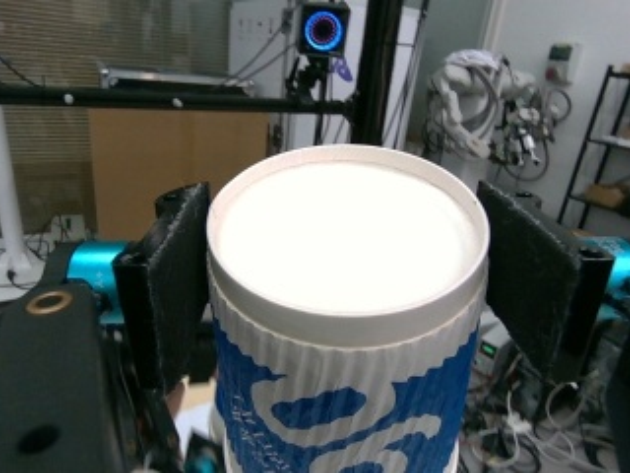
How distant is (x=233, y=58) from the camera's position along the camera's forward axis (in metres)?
2.095

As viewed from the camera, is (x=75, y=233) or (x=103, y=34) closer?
(x=103, y=34)

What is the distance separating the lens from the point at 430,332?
0.077 metres

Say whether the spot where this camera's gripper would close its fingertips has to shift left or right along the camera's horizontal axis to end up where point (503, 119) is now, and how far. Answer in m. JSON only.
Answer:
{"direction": "right", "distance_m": 1.266}

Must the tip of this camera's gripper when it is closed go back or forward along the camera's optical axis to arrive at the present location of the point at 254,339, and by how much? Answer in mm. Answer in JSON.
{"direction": "back", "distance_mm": 33}

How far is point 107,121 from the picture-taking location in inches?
63.23

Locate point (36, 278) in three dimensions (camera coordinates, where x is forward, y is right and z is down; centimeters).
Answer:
(185.8, -122.8, 18.7)

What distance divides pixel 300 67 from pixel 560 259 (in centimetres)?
124.7

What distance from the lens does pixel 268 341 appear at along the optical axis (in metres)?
0.078

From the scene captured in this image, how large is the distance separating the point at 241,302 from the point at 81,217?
246.5 cm

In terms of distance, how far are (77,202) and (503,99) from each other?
2.683 metres

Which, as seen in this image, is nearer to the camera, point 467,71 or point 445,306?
point 445,306

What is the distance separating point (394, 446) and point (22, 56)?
7.450ft

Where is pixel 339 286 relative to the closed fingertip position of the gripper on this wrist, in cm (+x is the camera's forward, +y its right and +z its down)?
(-3.2, -0.3, 0.3)

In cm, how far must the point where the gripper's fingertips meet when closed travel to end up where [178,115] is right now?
174.1

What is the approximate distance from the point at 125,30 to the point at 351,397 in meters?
2.240

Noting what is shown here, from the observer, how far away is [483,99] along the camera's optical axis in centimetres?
276.6

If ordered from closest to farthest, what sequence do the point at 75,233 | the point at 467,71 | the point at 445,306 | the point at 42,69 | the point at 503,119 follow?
the point at 445,306 < the point at 42,69 < the point at 75,233 < the point at 467,71 < the point at 503,119

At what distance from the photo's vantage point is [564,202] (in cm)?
286.8

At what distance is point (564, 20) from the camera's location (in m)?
2.938

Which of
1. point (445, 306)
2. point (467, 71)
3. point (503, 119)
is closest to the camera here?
point (445, 306)

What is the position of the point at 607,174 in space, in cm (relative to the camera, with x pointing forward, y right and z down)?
(292.1, 199.0, -42.2)

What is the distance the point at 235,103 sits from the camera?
1152 millimetres

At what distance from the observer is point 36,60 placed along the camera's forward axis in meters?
1.814

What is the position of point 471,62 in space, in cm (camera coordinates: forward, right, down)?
(265.9, 97.1, -108.2)

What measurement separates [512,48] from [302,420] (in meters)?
3.800

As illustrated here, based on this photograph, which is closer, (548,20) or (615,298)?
(615,298)
